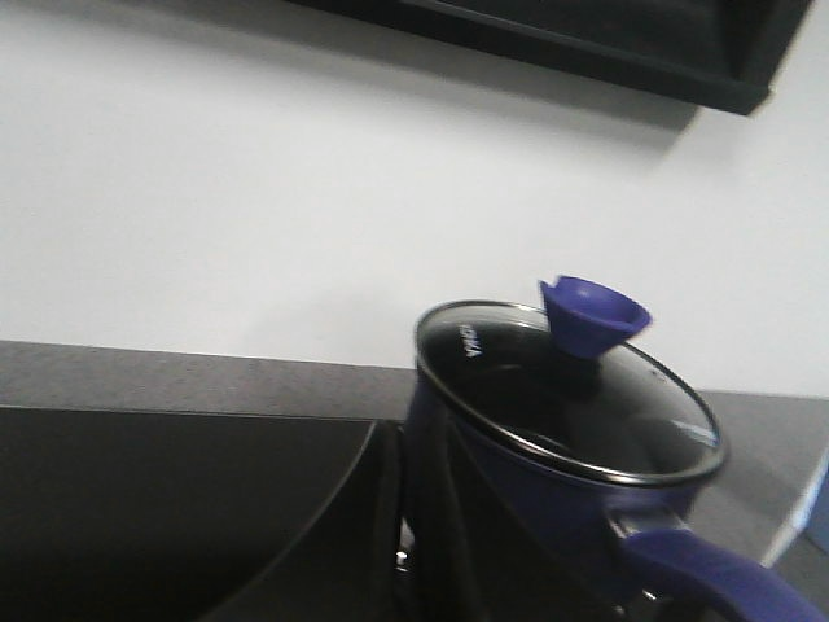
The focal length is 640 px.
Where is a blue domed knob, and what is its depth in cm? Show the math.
Pixel: (591, 318)
Edges: (545, 306), (632, 335)
Apparent size = √((632 − 545)² + (335 − 306)²) = 92 px
Physical size ≈ 4.3 cm
Distance = focal length × physical size ÷ apparent size = 640 × 4.3 ÷ 92 = 29.9 cm
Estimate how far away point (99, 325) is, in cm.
53.7
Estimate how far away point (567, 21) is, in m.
0.484
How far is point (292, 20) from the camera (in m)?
0.483
